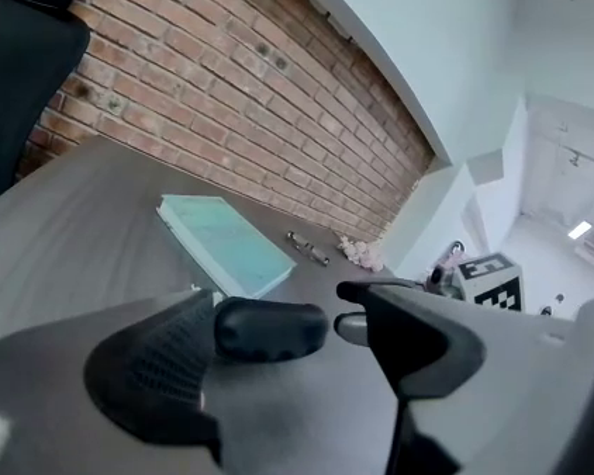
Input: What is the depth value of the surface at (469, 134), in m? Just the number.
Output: 0.94
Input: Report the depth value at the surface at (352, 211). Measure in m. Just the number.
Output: 1.03
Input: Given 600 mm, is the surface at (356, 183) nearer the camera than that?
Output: No
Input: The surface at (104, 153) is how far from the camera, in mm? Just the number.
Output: 366
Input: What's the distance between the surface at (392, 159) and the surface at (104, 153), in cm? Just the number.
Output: 112
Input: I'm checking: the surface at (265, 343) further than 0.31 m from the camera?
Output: No
